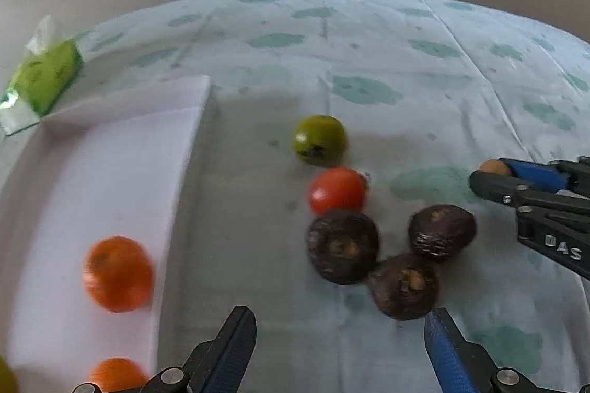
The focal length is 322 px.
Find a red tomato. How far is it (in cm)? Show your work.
Pixel: (337, 191)
Opposite edges: (307, 193), (367, 187)
Apparent size = √((367 - 307)² + (193 - 187)²) = 60 px
Physical size ≈ 3.4 cm
Depth = focal length · physical size / apparent size = 322 · 3.4 / 60 = 18.2 cm
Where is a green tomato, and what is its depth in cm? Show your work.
Pixel: (319, 140)
Opposite edges: (293, 138), (347, 143)
Apparent size = √((347 - 293)² + (143 - 138)²) = 54 px
Physical size ≈ 3.5 cm
Depth = focal length · physical size / apparent size = 322 · 3.5 / 54 = 20.9 cm
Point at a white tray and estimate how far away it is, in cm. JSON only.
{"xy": [183, 167], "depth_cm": 17.2}
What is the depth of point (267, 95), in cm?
25.9
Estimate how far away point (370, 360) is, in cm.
15.2
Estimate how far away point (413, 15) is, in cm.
38.6
